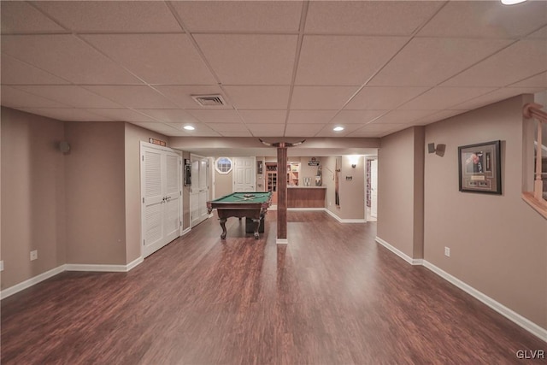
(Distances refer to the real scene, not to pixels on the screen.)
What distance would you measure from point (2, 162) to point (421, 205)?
5.73m

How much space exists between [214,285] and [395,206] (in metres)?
3.47

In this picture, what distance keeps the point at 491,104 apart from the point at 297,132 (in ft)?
8.71

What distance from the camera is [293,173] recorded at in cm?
960

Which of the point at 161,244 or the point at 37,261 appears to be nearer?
the point at 37,261

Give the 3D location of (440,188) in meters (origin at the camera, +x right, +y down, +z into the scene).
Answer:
(2.48, 0.09, 3.19)

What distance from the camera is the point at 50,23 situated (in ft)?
3.78

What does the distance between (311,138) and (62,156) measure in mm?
4272

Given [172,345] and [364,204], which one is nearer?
[172,345]

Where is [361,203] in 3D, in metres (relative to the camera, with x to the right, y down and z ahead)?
(2.79, 0.65, 6.76)

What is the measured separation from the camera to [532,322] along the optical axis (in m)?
2.01

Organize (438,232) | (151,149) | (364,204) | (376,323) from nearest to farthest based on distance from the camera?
(376,323), (438,232), (151,149), (364,204)

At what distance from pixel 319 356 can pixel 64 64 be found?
117 inches

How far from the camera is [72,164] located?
10.7 ft

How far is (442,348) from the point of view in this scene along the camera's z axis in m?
1.82

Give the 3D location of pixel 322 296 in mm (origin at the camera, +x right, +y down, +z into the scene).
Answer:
(598, 1384, 2611)

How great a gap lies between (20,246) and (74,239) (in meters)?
0.62

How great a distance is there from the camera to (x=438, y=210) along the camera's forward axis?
127 inches

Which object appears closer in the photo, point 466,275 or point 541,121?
point 541,121

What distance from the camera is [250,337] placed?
1.94 meters

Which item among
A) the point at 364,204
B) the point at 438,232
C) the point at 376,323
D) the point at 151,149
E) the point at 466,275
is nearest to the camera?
the point at 376,323

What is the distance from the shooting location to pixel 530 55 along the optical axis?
1438mm

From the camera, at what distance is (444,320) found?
2.15 meters
